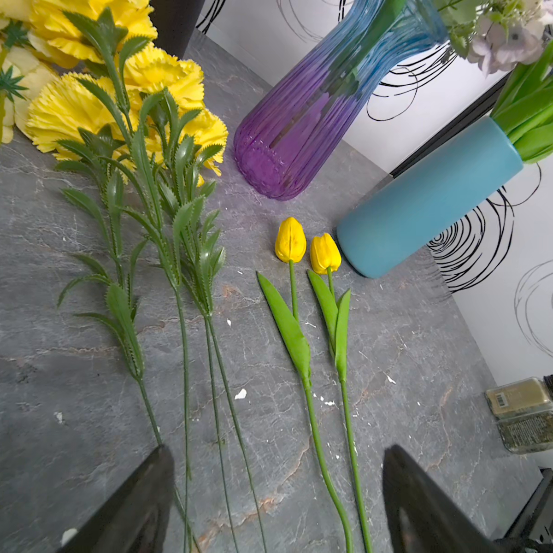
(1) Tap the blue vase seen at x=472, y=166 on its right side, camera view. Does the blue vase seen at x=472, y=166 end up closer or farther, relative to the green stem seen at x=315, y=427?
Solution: closer
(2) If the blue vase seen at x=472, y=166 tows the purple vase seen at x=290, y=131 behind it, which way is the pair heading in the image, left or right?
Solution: right
